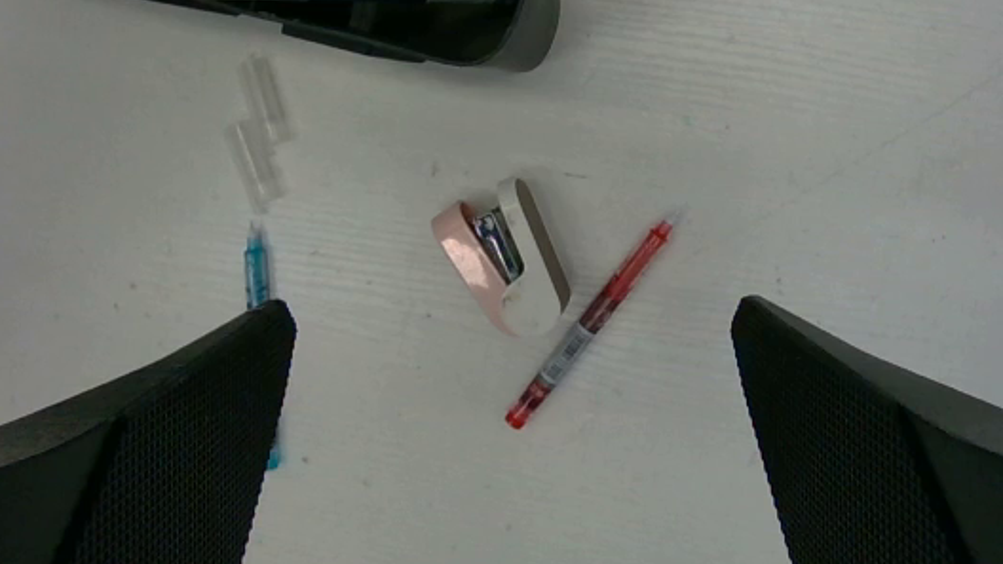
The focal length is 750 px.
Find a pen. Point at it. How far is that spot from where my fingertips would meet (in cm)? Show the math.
Where the fingertips would meet: pixel (513, 295), depth ≈ 14.9 cm
Pen: pixel (591, 321), depth ≈ 32.5 cm
Forward = object depth − fingertip depth = 32.5 − 14.9 = 17.6 cm
Right of the fingertips ≈ 3.2 cm
Down from the fingertips ≈ 3.3 cm
Straight-line distance = √(forward² + right² + down²) = √(17.6² + 3.2² + 3.3²) = 18.2 cm
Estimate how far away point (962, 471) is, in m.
0.071
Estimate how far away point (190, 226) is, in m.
0.364
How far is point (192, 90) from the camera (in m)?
0.354
